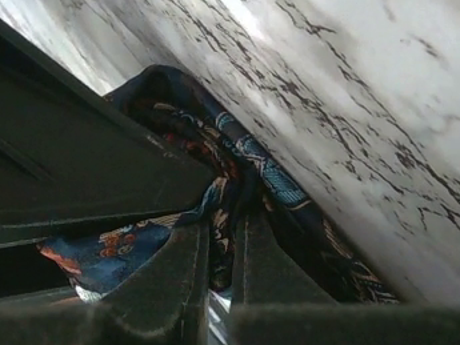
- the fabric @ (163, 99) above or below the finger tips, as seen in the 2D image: above
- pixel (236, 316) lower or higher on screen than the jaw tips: lower
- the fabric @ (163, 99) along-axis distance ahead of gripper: 23 mm
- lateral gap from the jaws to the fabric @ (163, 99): left: 19 mm
